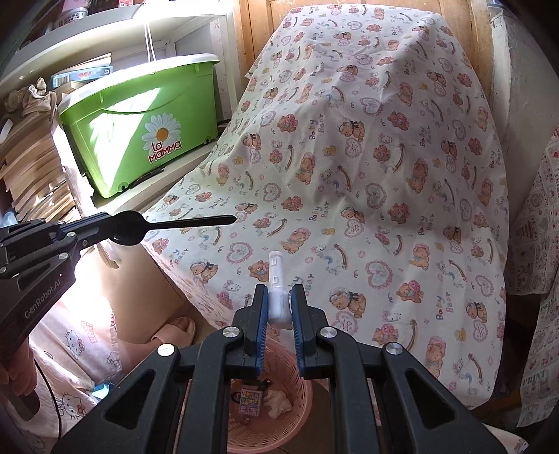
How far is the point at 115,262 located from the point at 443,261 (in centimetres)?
59.7

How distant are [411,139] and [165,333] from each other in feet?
2.384

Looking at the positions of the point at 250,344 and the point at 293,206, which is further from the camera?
the point at 293,206

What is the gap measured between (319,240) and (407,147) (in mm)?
174

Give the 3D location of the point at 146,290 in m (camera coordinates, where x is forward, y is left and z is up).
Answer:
(0.486, 0.356, -0.148)

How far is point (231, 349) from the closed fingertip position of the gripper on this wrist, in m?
0.061

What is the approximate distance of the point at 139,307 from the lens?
0.477 metres

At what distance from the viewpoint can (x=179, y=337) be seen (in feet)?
1.753

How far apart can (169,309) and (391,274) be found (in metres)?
0.621

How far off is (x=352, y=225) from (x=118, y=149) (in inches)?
19.29

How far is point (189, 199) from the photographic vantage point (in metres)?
0.375

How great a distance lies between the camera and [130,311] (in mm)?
451

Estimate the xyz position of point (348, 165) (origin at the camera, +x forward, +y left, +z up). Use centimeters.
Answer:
(28.5, -9.8, 10.1)

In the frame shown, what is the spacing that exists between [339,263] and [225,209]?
7.83 inches

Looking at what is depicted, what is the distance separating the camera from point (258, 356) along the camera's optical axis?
0.070 metres

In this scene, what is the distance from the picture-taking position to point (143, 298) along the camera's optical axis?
481 mm

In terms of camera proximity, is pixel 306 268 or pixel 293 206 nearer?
pixel 306 268

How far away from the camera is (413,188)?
0.245 meters

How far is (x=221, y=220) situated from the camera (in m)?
0.177

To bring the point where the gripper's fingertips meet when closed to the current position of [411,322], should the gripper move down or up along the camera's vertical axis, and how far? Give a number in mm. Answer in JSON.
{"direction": "down", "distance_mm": 47}

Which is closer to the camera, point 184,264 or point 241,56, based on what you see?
point 184,264

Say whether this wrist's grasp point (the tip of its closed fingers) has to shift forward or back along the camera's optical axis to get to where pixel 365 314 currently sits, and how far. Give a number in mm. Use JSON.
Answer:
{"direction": "forward", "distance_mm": 57}

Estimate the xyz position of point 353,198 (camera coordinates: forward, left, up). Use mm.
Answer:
(298, -109, 54)

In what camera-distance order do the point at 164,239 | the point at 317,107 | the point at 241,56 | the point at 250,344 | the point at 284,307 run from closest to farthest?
the point at 250,344
the point at 284,307
the point at 317,107
the point at 164,239
the point at 241,56

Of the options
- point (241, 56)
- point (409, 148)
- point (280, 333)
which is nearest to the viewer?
point (280, 333)

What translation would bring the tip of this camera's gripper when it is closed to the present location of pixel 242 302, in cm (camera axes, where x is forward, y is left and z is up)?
(8.0, 3.9, -3.2)

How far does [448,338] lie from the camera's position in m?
0.144
